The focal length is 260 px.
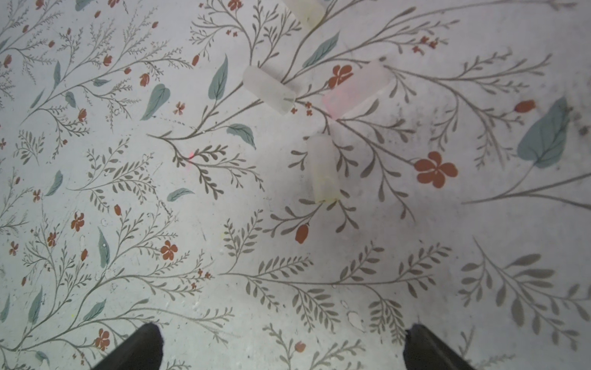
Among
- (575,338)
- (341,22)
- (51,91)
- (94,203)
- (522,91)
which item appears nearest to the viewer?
(575,338)

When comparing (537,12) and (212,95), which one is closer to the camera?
(537,12)

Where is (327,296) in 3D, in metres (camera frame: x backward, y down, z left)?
(-0.145, 0.060, -0.018)

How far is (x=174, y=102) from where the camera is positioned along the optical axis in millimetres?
201

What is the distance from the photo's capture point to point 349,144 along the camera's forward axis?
0.155 meters

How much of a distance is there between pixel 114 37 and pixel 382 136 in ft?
0.844

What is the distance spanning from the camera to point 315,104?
16.5 centimetres

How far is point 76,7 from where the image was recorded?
0.856 ft

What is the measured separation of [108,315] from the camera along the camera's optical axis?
0.189 m

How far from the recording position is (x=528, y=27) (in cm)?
13.7

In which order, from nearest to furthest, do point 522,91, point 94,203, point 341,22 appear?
point 522,91 → point 341,22 → point 94,203

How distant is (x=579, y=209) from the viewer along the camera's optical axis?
0.120 meters

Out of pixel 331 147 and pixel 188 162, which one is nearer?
pixel 331 147

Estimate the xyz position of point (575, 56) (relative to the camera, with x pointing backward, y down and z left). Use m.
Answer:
(-0.129, -0.057, -0.133)

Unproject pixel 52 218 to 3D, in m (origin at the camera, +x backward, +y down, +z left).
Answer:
(-0.225, 0.029, 0.226)

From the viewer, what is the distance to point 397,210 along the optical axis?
14.1cm

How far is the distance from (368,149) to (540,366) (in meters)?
0.121

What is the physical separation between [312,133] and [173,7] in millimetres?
169

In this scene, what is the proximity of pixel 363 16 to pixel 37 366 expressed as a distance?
36.2 cm

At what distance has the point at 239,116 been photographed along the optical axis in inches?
7.12

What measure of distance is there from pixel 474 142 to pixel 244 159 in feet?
0.437

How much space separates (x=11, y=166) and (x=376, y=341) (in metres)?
0.377
